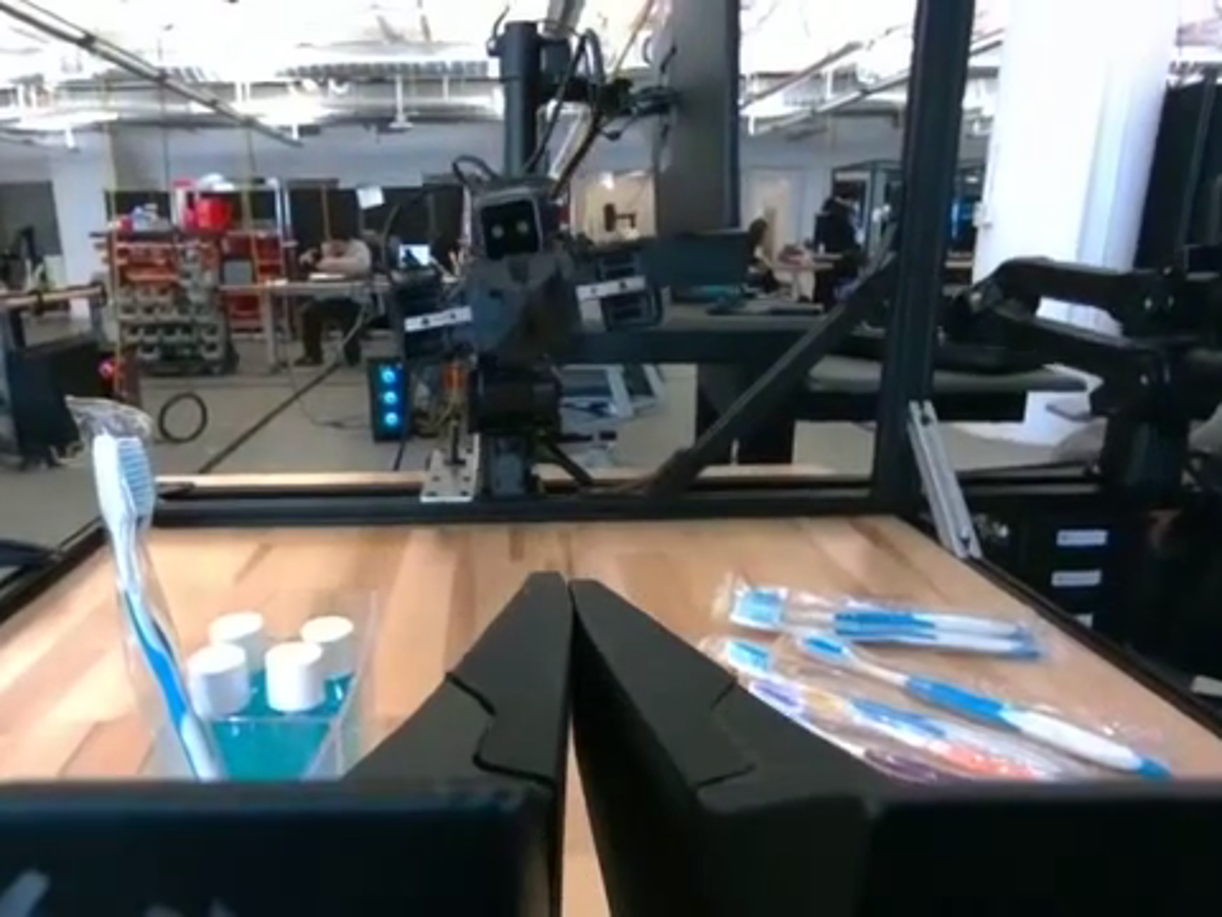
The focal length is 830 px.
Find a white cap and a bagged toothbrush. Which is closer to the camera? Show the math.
White cap: at (294, 663), depth ≈ 34.1 cm
Bagged toothbrush: at (765, 610), depth ≈ 58.9 cm
Compare the depths: 34.1 < 58.9
Closer to the camera: white cap
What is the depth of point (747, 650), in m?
0.53
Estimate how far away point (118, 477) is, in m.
0.27
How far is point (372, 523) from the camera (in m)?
0.79
